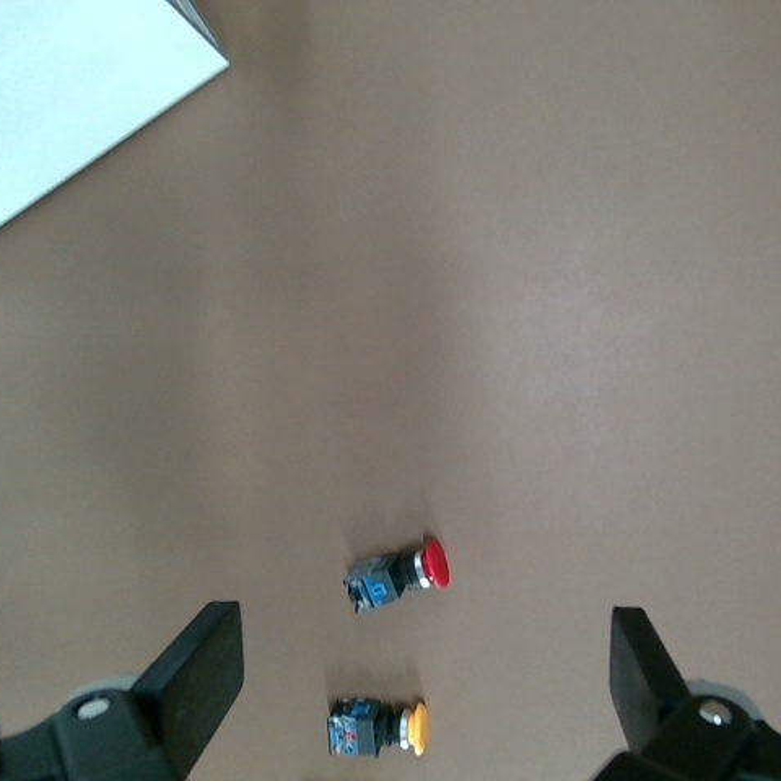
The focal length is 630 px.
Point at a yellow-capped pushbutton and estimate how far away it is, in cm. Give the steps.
Pixel: (376, 728)
Edge pixels: (327, 728), (427, 728)
Apparent size = 427 - 327 = 100 px
Real size ~ 8.3 cm
Depth = focal length * real size / apparent size = 630 * 8.3 / 100 = 52.3 cm
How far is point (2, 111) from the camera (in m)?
0.40
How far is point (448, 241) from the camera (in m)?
0.49
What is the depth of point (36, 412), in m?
0.52
